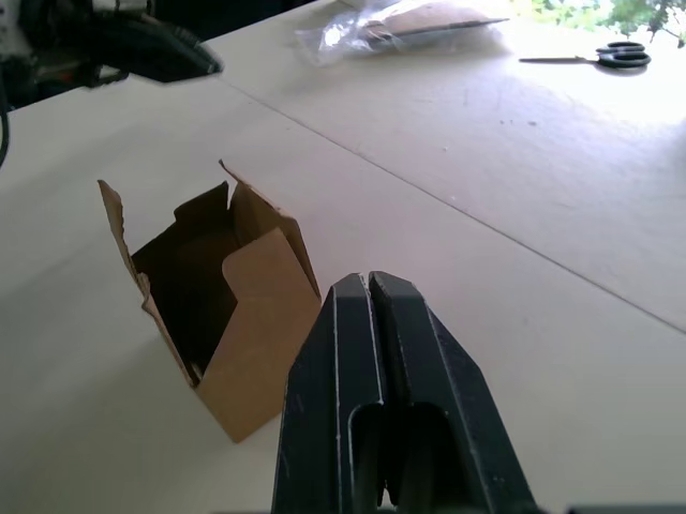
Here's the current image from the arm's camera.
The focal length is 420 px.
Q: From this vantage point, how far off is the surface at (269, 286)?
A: The distance from the camera to the surface at (269, 286) is 160 mm.
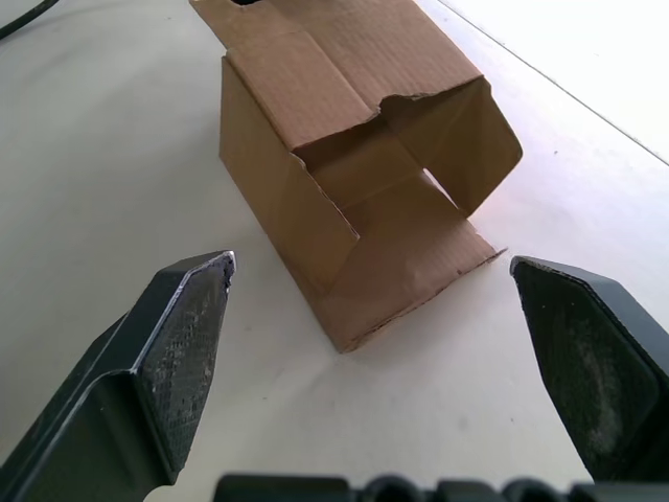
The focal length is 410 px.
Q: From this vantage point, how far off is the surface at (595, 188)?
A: The distance from the camera to the surface at (595, 188) is 235 mm.
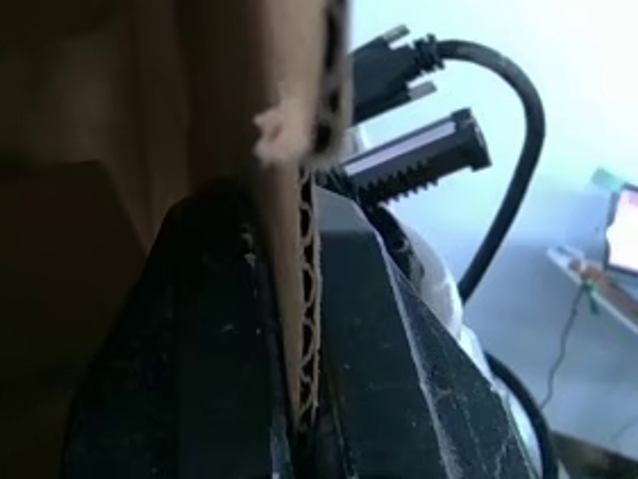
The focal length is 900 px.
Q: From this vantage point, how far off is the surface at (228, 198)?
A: The distance from the camera to the surface at (228, 198) is 81 mm.
